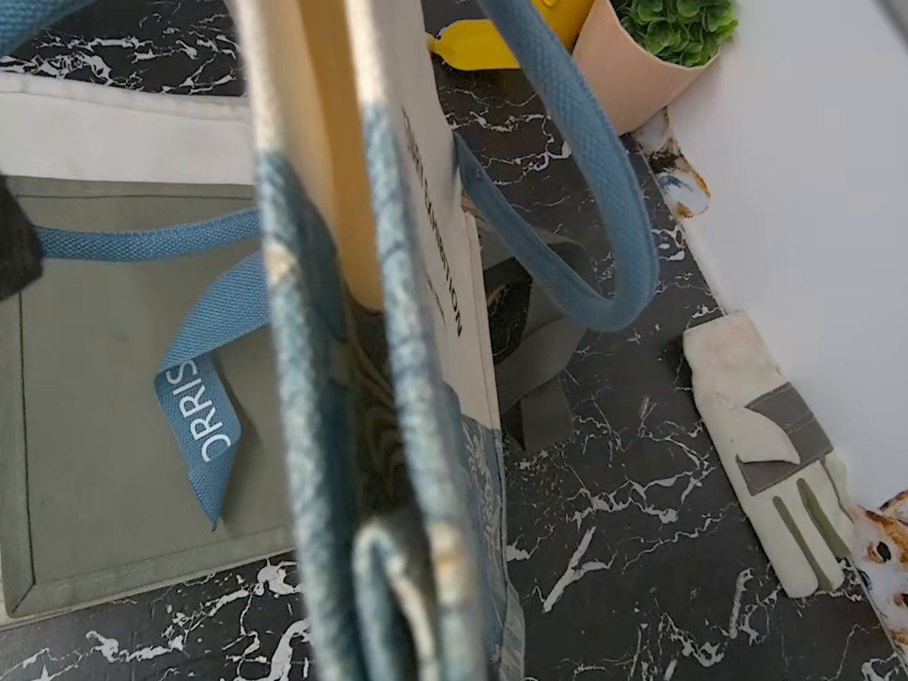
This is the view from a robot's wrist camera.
Report the depth value at the bag at pixel (365, 170). Answer in cm. Format: JSON

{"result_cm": 6.5}

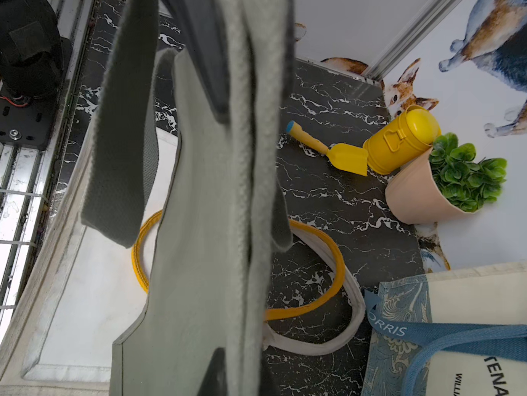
Report the depth value at the bag at pixel (515, 379). Answer in cm. Format: JSON

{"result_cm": 27.7}

